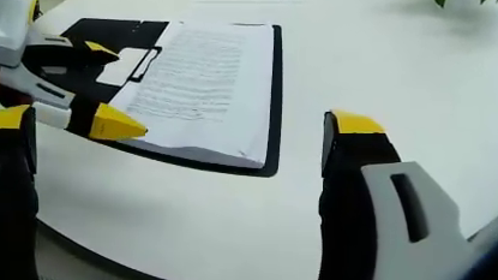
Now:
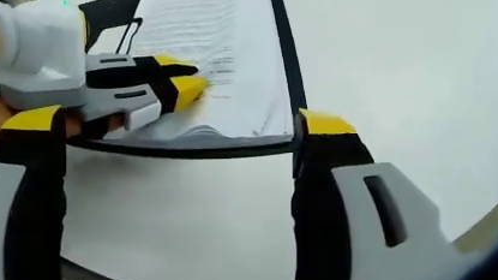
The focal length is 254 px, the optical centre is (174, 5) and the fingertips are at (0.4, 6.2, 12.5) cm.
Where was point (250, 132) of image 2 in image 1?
[238, 152]
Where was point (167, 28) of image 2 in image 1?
[181, 60]
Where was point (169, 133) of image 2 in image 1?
[167, 142]
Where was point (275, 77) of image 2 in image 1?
[261, 118]
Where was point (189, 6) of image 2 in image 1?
[202, 47]
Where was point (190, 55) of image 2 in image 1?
[195, 85]
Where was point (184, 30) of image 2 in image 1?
[194, 65]
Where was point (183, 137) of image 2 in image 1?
[178, 148]
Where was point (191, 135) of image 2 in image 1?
[185, 147]
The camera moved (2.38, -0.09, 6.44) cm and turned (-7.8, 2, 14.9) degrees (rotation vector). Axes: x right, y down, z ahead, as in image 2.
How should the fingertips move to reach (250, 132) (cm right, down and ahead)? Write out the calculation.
Match in image 1: (238, 152)
Lens distortion: too large to triangulate
Estimated depth ≈ 18.2 cm
Right of the camera ≈ 6.2 cm
Down from the camera ≈ 10.4 cm
Offset = (right, down, depth) − fingertips = (6.2, 10.4, 18.2) − (0.4, 6.2, 12.5) = (5.8, 4.2, 5.7) cm
Would the fingertips close on that exact spot? no
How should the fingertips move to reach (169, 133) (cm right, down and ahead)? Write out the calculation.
Match in image 1: (167, 142)
Lens distortion: too large to triangulate
Estimated depth ≈ 20.8 cm
Right of the camera ≈ -0.4 cm
Down from the camera ≈ 11.6 cm
Offset = (right, down, depth) − fingertips = (-0.4, 11.6, 20.8) − (0.4, 6.2, 12.5) = (-0.8, 5.4, 8.3) cm
Would the fingertips close on that exact spot? no
